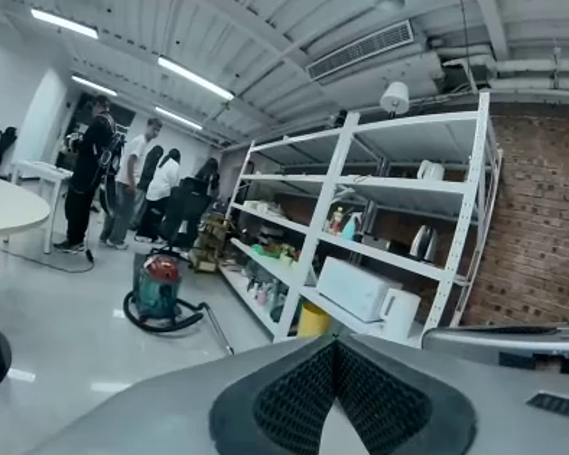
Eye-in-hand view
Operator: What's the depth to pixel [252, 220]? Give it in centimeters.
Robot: 391.2 cm
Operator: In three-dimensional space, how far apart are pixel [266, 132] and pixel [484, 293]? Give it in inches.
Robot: 193.3 in
